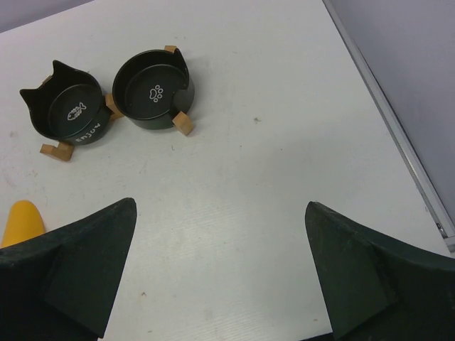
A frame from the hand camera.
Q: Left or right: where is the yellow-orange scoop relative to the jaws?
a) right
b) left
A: b
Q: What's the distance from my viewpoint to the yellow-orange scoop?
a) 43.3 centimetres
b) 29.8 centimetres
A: a
